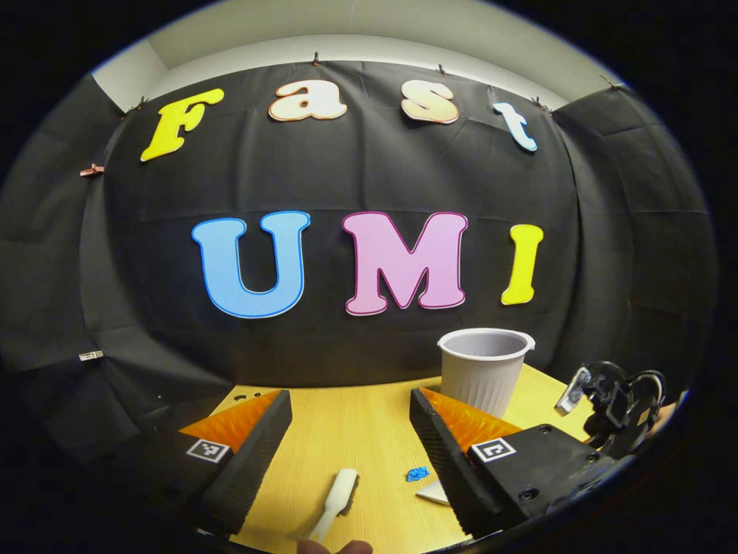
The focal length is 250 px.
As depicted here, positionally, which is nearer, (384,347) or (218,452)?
(218,452)

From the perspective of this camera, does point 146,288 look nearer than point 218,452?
No

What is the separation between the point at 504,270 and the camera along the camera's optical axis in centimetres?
69.1

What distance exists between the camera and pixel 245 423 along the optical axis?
0.292 feet

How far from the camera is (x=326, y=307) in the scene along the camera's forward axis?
643mm

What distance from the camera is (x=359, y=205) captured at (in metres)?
0.606

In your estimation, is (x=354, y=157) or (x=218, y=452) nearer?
(x=218, y=452)

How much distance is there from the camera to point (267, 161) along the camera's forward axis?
0.549 m

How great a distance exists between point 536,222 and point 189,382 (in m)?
1.301

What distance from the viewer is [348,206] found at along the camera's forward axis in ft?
1.975

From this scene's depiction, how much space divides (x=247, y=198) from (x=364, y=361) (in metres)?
0.615

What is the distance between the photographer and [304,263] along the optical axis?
0.614 meters

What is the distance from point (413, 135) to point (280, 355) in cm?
82.3

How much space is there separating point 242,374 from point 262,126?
0.847 meters

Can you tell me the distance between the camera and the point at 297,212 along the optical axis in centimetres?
58.3

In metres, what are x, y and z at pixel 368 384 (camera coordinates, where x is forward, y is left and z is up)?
(0.721, -0.005, -0.390)

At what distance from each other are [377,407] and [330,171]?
757 mm

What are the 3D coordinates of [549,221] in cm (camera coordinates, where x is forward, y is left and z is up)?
(68.9, -65.2, 22.5)

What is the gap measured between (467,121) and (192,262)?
994 millimetres

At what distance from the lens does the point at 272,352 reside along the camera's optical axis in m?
0.641

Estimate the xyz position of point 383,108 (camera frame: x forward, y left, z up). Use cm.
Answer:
(57.1, -5.8, 57.1)
